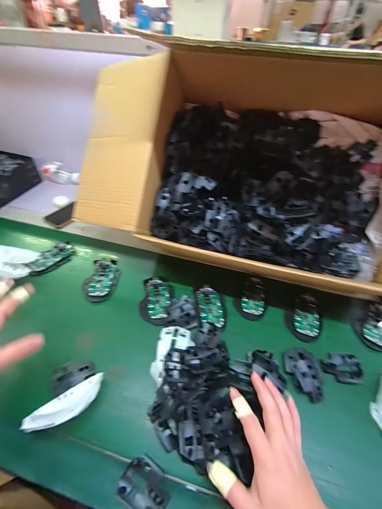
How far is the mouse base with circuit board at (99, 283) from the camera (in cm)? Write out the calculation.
Edge pixels: (113, 259), (92, 302)
True size ≈ 11.2 cm
Size in pixels = √((113 − 92)² + (302 − 259)²) = 48 px
Focal length ≈ 230 px
Distance = focal length × true size ÷ size in pixels = 230 × 11.2 ÷ 48 = 53.7 cm
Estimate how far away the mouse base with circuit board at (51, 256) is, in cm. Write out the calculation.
Edge pixels: (29, 272), (73, 246)
True size ≈ 13.0 cm
Size in pixels = √((73 − 29)² + (272 − 246)²) = 51 px
Distance = focal length × true size ÷ size in pixels = 230 × 13.0 ÷ 51 = 58.6 cm
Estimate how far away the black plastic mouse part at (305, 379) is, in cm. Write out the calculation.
Edge pixels: (285, 351), (323, 398)
True size ≈ 10.6 cm
Size in pixels = √((323 − 285)² + (398 − 351)²) = 60 px
Distance = focal length × true size ÷ size in pixels = 230 × 10.6 ÷ 60 = 40.6 cm
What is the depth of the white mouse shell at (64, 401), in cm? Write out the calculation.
Edge pixels: (19, 428), (104, 376)
True size ≈ 14.7 cm
Size in pixels = √((104 − 19)² + (428 − 376)²) = 100 px
Distance = focal length × true size ÷ size in pixels = 230 × 14.7 ÷ 100 = 33.8 cm
